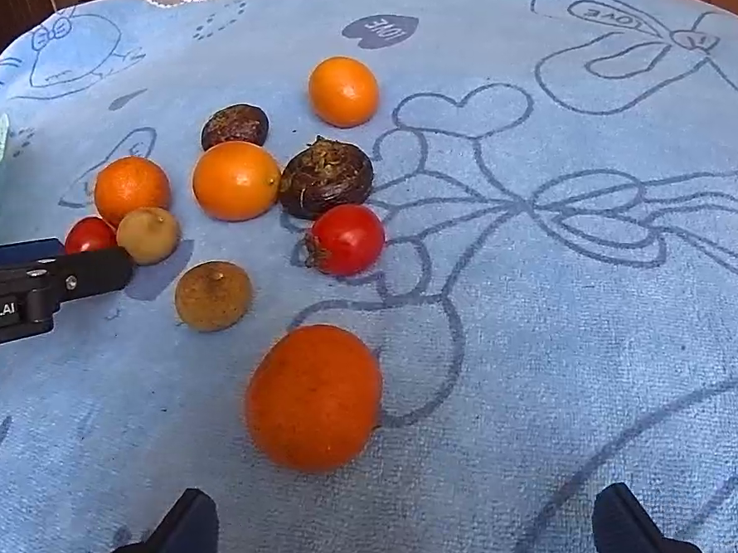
> Trimming one side off the image so that the blue cloth located at (656,265) stays in, which side goes, the left or right?
left
> Gust hitting the blue cloth located at (656,265) on its outward-facing side: would it move left or right in the photo?
left
